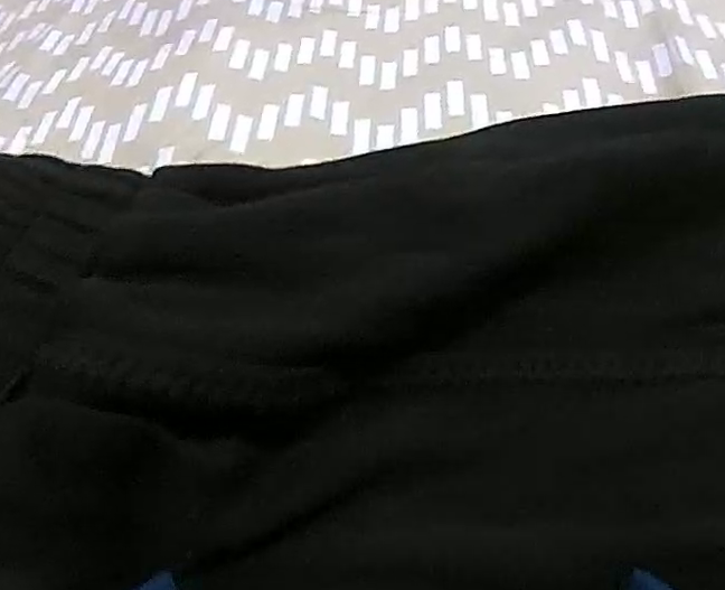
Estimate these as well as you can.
* **sensor-to-spot at pixel x=284, y=291 distance:** 16.2cm
* **measured distance the spot at pixel x=284, y=291 to the spot at pixel x=376, y=52:** 12.2cm
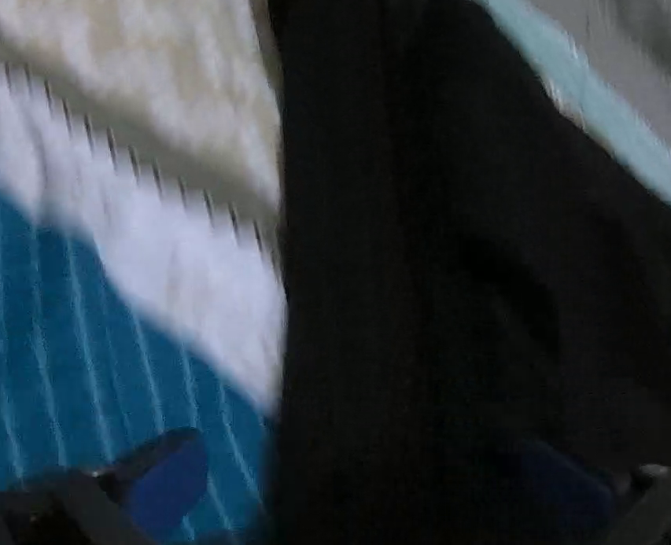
* **sensor-to-spot at pixel x=114, y=332 distance:** 15.0cm
* **measured distance the spot at pixel x=177, y=409 to the spot at pixel x=607, y=78:** 47.2cm
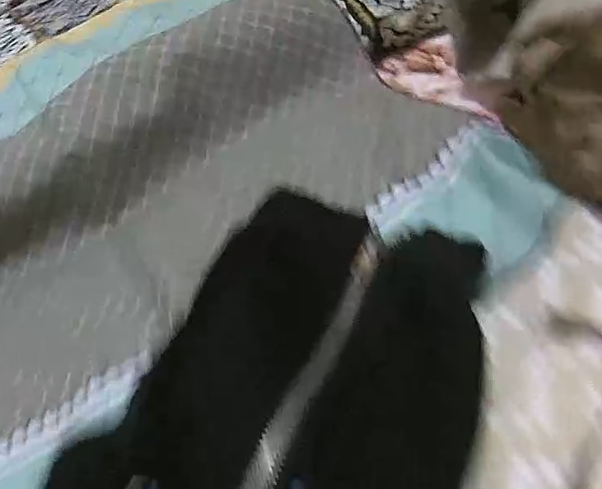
* **sensor-to-spot at pixel x=86, y=74 distance:** 40.0cm
* **measured distance the spot at pixel x=513, y=345 to the spot at pixel x=86, y=74:** 32.4cm
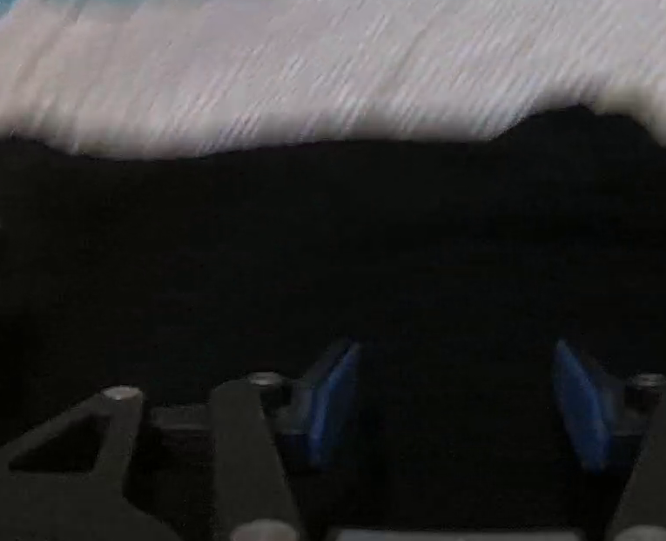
* **sensor-to-spot at pixel x=487, y=240 distance:** 22.4cm
* **measured distance the spot at pixel x=110, y=453 to the spot at pixel x=386, y=367:** 13.9cm
